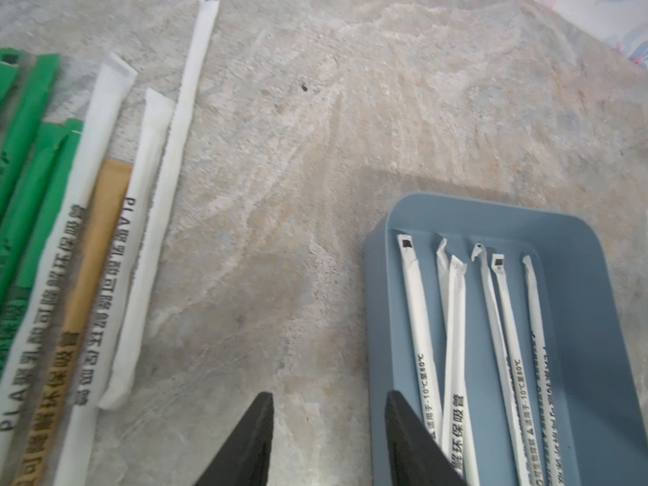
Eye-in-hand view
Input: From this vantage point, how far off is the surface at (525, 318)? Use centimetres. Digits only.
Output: 20.2
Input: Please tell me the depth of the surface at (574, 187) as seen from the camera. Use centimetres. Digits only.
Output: 26.8
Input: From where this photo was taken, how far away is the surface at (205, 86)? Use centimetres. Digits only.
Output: 17.3
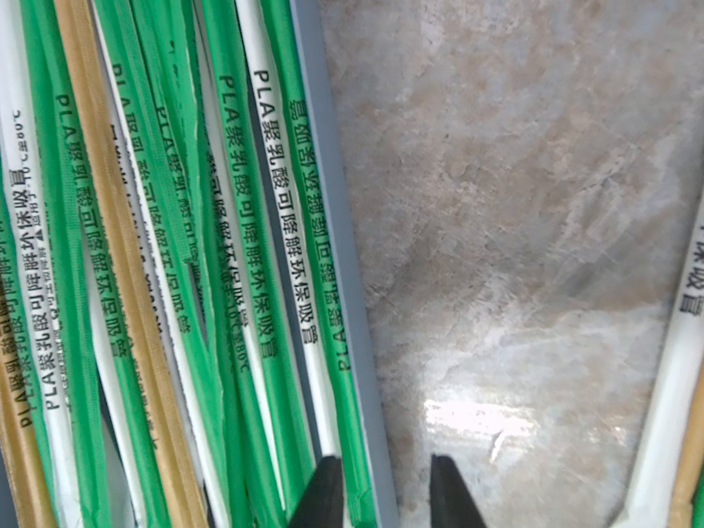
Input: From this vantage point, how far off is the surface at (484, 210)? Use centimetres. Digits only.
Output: 14.1
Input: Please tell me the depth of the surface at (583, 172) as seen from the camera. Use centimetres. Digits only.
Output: 12.9
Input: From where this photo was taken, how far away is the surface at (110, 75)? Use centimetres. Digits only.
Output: 16.2
